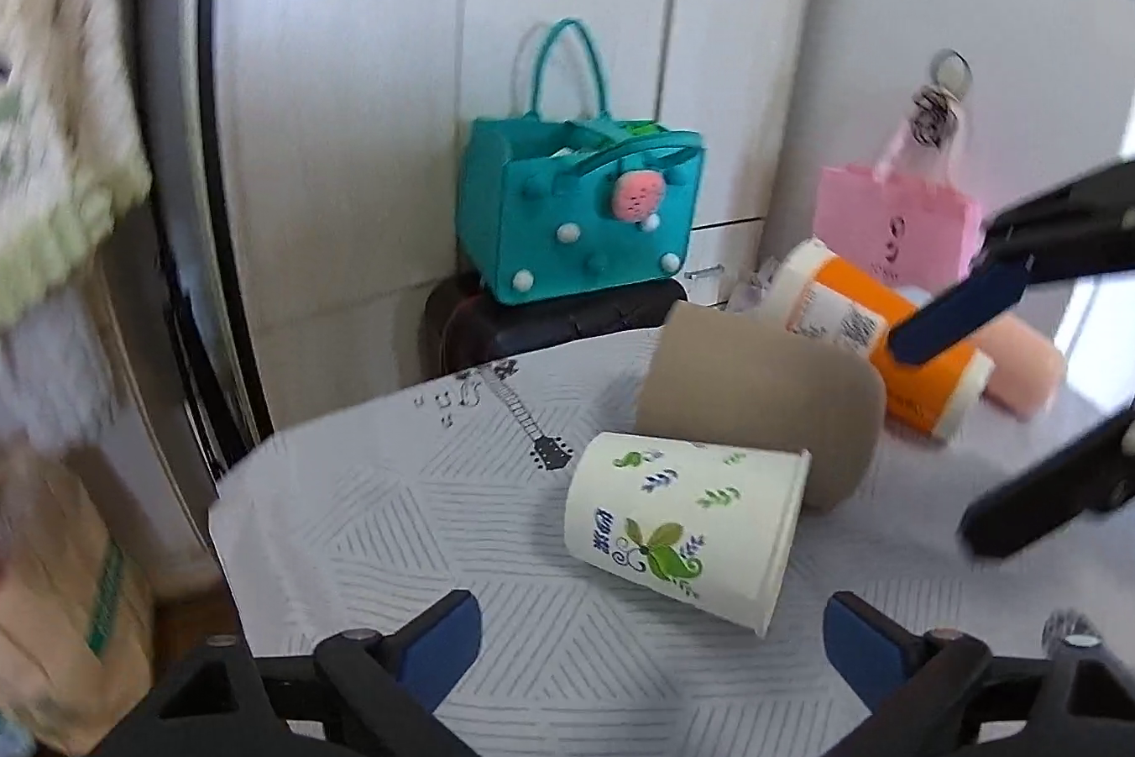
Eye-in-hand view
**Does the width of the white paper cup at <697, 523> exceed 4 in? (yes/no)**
No.

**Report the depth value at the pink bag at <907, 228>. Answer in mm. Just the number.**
928

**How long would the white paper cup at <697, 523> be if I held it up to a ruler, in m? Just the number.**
0.081

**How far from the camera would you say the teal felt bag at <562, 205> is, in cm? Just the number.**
68.7

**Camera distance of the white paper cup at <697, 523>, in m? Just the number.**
0.206

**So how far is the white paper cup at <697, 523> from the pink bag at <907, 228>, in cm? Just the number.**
92.2

